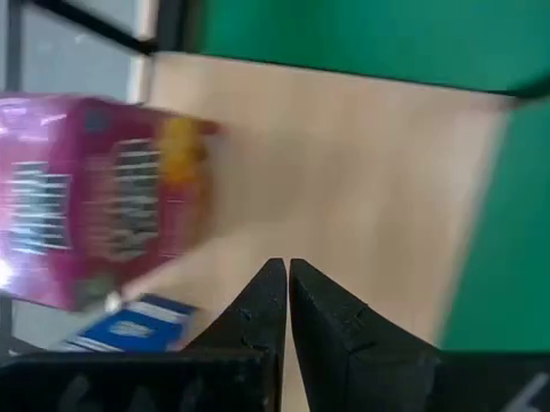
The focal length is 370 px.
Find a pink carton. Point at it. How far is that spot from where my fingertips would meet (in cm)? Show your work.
Where the fingertips would meet: at (287, 274), depth ≈ 11.0 cm
Pink carton: at (89, 200), depth ≈ 12.5 cm
Ahead = object depth − fingertip depth = 12.5 − 11.0 = 1.5 cm
Right of the fingertips ≈ -6.5 cm
Down from the fingertips ≈ -2.2 cm
Straight-line distance = √(ahead² + right² + down²) = √(1.5² + (-6.5)² + (-2.2)²) = 7.0 cm
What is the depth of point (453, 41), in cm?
22.0
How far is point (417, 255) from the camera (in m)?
0.202
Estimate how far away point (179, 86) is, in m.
0.226
